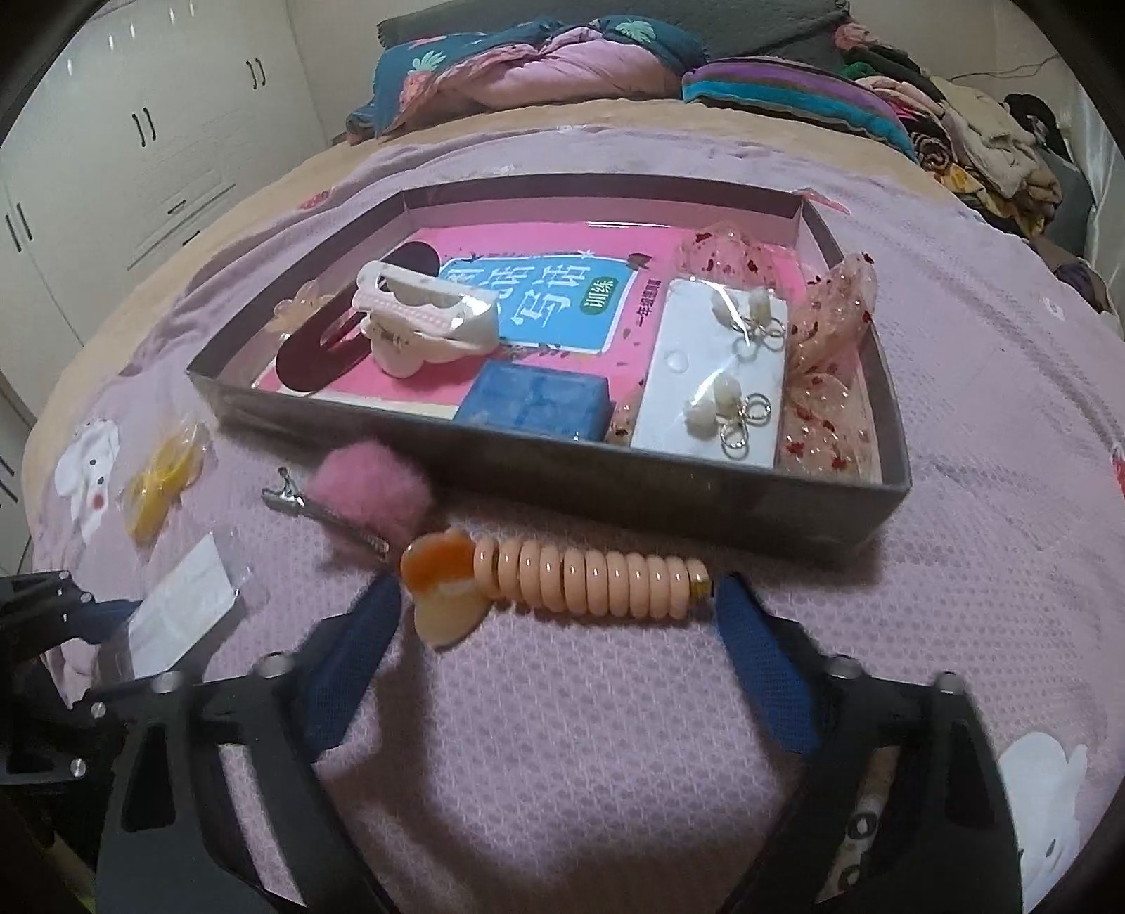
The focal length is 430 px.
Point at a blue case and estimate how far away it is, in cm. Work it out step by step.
Pixel: (545, 401)
Edge pixels: (469, 390), (611, 410)
Size in the image = √((611 - 469)² + (410 - 390)²) = 143 px
Physical size ≈ 4.4 cm
Depth = focal length × physical size / size in the image = 430 × 4.4 / 143 = 13.2 cm
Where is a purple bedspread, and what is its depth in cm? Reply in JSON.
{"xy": [541, 766], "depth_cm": 8.8}
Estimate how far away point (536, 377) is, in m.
0.13
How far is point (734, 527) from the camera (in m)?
0.11
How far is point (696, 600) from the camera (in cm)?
10.5
